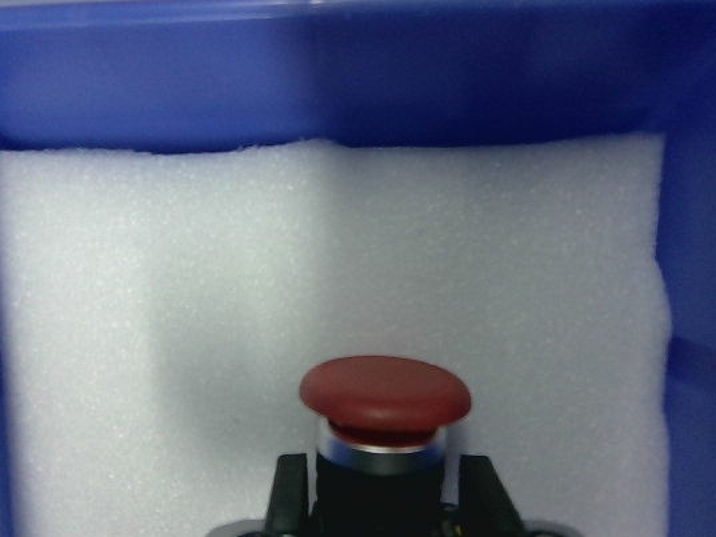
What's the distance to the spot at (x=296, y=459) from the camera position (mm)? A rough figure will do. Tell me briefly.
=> 153 mm from the camera.
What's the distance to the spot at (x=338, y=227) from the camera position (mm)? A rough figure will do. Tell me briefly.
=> 160 mm from the camera.
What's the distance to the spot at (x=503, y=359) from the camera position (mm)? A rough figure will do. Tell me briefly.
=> 164 mm from the camera.
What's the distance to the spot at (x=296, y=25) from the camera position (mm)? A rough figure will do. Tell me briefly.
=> 124 mm from the camera.
